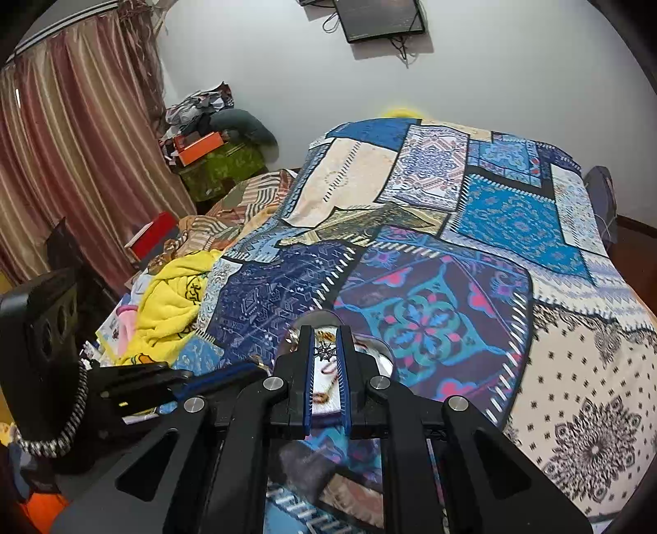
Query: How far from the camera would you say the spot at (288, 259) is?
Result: About 333 mm.
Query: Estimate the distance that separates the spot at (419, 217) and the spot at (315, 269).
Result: About 186 mm.
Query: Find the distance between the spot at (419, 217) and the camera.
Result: About 363 mm.
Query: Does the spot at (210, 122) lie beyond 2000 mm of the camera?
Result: No.
